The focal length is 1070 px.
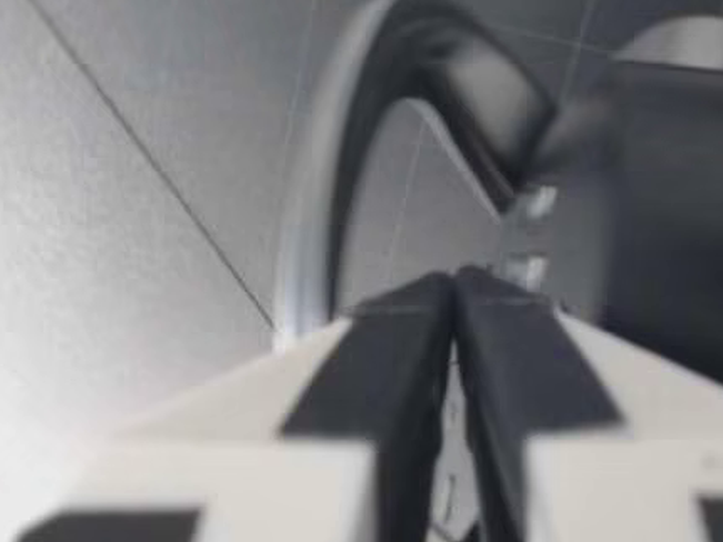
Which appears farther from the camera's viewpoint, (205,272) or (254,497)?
(205,272)

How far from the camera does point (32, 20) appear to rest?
1.285 ft

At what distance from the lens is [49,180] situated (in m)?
0.417

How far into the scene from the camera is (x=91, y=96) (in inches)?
15.82

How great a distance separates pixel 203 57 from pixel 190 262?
8.3 centimetres

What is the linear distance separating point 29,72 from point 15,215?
2.28 inches

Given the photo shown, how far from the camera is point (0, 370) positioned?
45.6 cm

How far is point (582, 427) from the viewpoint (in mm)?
70

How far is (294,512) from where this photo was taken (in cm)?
6.1

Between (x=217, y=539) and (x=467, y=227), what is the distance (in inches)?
14.10

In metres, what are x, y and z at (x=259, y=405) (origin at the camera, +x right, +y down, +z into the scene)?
(-0.007, 0.009, 0.076)

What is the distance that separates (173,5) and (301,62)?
49 millimetres

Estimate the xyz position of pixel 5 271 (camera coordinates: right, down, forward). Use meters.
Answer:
(-0.140, 0.000, 0.435)

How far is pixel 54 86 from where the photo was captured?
1.316 feet

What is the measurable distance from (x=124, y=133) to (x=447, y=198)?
0.123 meters

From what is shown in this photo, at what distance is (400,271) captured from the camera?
1.383 ft

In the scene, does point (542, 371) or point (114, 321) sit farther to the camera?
point (114, 321)

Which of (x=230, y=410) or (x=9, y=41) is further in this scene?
(x=9, y=41)

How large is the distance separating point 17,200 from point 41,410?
0.096 meters

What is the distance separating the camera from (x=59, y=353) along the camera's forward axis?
0.451 meters

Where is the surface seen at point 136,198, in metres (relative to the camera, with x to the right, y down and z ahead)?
(-0.086, -0.028, 0.419)
